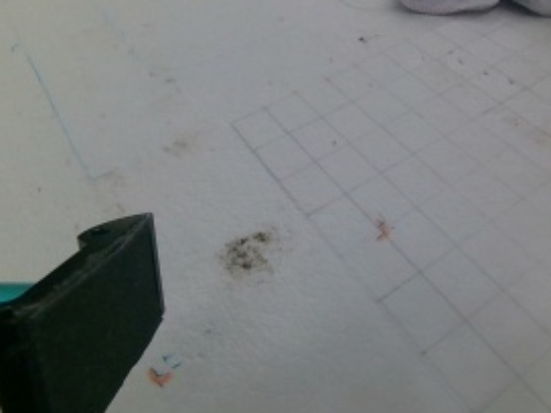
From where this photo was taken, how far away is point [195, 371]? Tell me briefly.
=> Depth: 6.0 in.
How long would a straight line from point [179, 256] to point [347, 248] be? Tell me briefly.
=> roughly 2.7 in
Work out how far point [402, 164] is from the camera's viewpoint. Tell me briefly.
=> I'd estimate 7.7 in.
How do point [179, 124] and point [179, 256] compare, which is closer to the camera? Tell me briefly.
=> The nearer one is point [179, 256].
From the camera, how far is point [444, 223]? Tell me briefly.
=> 6.9 in, roughly.
